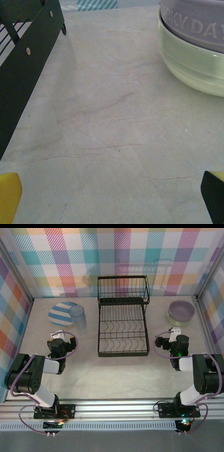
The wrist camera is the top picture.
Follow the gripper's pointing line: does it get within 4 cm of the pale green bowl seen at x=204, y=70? no
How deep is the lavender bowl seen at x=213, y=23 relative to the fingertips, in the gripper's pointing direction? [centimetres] 7.5 cm
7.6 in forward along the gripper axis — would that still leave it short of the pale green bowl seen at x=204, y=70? no
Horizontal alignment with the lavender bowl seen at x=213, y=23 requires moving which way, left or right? right
